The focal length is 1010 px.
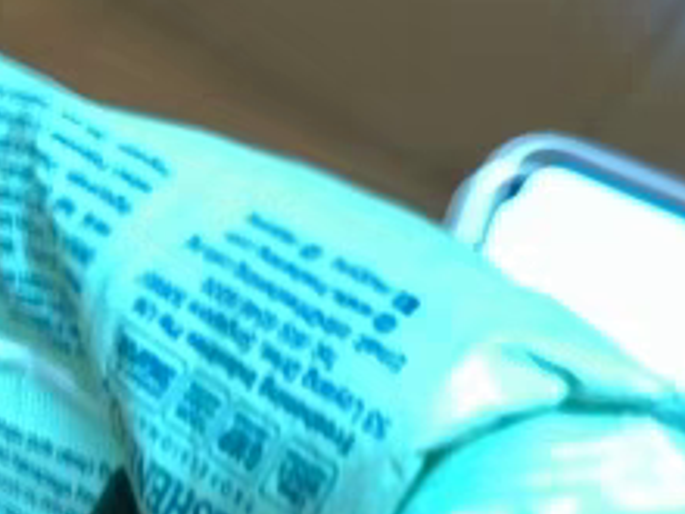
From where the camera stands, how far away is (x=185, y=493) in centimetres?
8.2

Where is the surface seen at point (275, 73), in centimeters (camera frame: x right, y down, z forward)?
(-2.9, -7.9, 42.9)

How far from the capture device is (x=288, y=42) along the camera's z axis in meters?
0.414

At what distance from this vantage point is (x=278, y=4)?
15.95 inches

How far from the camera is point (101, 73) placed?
0.417 meters

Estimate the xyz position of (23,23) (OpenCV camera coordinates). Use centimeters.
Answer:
(-13.9, -10.1, 42.1)

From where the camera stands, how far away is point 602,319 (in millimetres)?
309

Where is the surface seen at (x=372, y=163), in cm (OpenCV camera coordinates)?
(1.1, -4.0, 42.8)

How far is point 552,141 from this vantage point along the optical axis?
0.339m

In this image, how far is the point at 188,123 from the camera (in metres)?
0.414

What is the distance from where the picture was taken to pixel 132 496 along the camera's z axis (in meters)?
0.085

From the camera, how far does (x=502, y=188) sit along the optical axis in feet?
1.045
